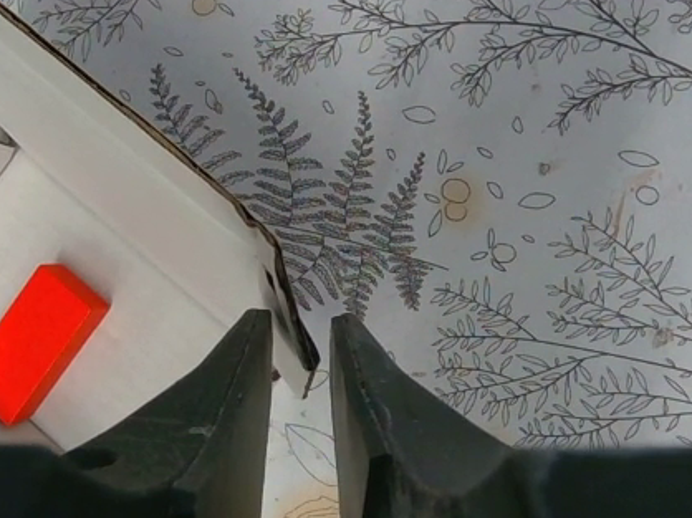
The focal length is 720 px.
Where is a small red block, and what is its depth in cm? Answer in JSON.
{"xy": [55, 315], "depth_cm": 23.5}
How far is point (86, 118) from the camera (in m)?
0.14
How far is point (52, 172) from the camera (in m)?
0.25
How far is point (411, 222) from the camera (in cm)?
22.8
